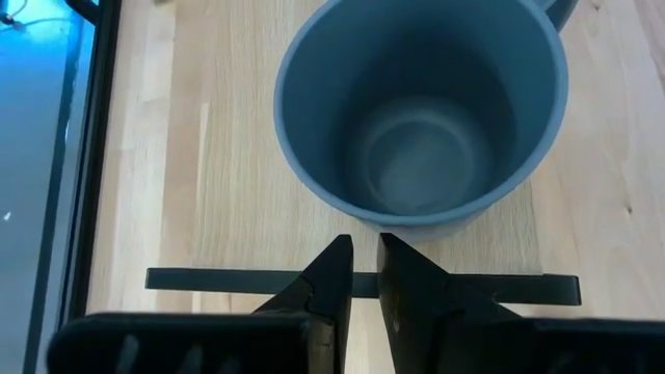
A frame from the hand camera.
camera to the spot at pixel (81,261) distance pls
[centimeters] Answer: Approx. 40.5 cm
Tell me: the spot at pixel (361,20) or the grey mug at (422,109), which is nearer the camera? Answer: The spot at pixel (361,20)
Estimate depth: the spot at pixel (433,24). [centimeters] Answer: Approx. 13.2 cm
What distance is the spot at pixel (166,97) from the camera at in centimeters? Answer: Approx. 43.4 cm
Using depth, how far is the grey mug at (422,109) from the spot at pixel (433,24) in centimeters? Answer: Approx. 5.4 cm
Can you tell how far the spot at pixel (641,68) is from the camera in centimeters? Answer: Approx. 30.2 cm
